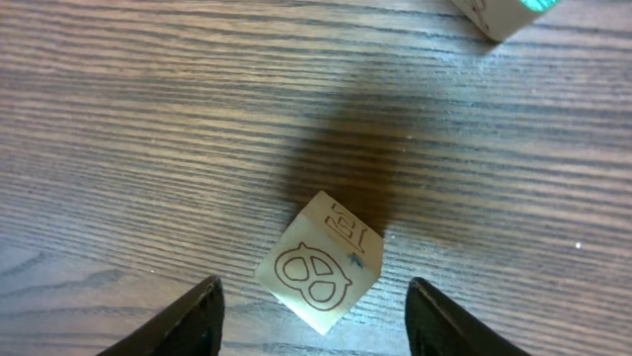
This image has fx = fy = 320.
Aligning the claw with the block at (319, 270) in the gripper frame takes 0.1 inches to the right and 0.3 inches up.
